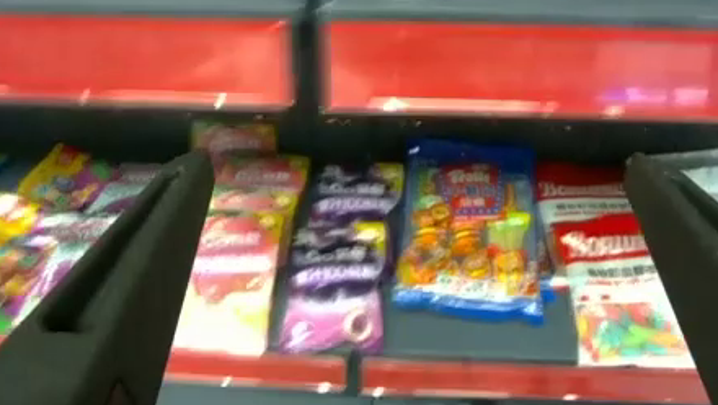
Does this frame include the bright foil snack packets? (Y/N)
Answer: Y
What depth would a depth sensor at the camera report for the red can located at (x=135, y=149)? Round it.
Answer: I can't see the red can here.
